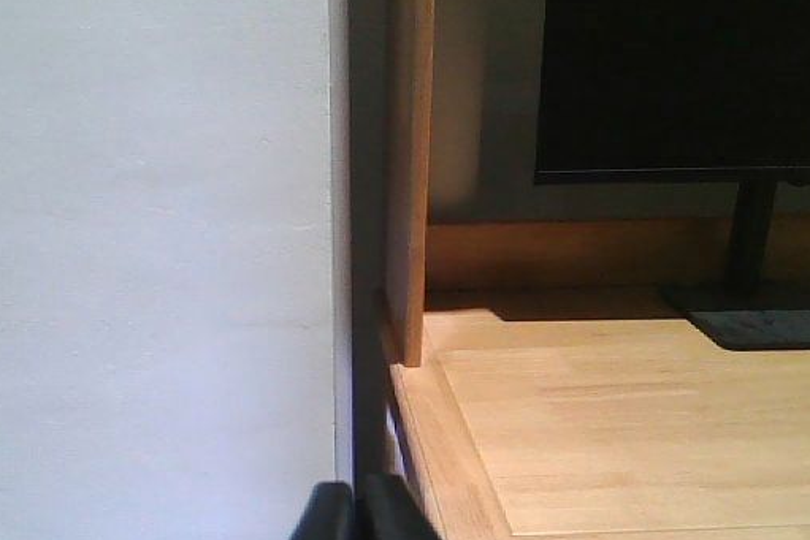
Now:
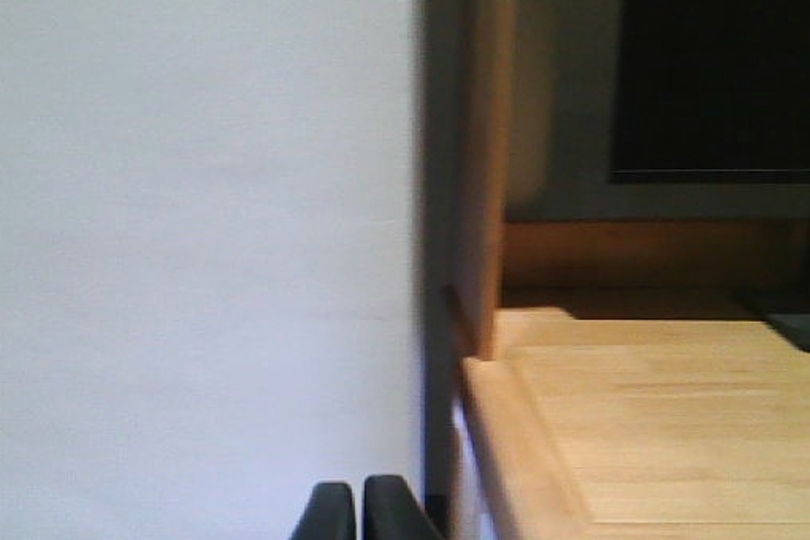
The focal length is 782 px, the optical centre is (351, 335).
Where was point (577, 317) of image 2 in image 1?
[505, 319]
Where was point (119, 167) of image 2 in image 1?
[21, 172]
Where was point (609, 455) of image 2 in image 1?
[531, 463]
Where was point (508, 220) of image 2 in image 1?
[432, 223]
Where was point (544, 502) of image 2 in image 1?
[464, 516]
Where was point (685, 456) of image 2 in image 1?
[606, 462]
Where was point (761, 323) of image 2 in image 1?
[685, 321]
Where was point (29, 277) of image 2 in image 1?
out of view
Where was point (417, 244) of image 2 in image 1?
[339, 249]
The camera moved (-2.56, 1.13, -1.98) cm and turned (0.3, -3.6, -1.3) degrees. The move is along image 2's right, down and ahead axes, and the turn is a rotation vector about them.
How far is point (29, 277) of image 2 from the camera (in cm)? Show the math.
Same point in image 1: out of view, so can't triangulate
Estimated depth: about 74.5 cm
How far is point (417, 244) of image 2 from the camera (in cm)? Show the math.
Same point in image 1: (339, 249)
Lens distortion: small
Corrected for the turn = (339, 249) rotated by (-0.3, 3.6, 1.3) degrees = (390, 253)
Parallax in x = 390 - 417 = -27 px
Pixels from centre = 390 - 351 = 39 px
Depth = (focal length * move right - pixels from centre * move ahead) / parallax = (782 * (-2.56) - 39 * (-1.98)) / (-27) = (-2001.92 - (-77.22)) / (-27) = -1924.7 / (-27) = 71.3 cm
